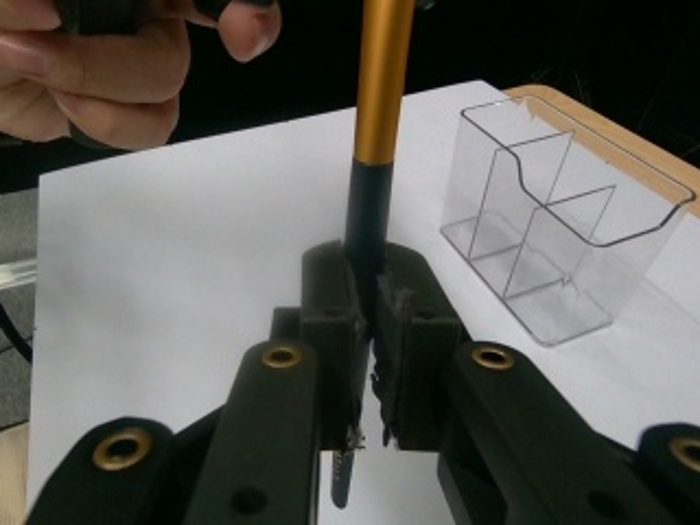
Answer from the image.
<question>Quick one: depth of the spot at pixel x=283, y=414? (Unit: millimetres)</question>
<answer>57mm</answer>
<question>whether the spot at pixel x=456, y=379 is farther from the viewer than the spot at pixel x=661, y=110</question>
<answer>no</answer>
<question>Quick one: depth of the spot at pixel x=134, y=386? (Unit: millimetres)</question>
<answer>280mm</answer>
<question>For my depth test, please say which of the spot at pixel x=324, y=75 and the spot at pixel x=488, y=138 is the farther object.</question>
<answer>the spot at pixel x=324, y=75</answer>
